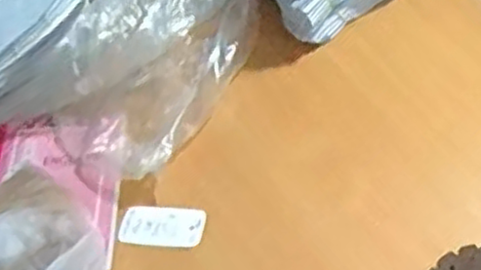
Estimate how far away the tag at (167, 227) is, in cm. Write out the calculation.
Opposite edges: (120, 225), (204, 230)
Actual span ~ 10.6 cm
Span in pixels = sqrt((204 - 120)**2 + (230 - 225)**2) = 84 px
Focal length ~ 710 px
Distance from the camera = focal length * actual span / span in pixels = 710 * 10.6 / 84 = 89.6 cm
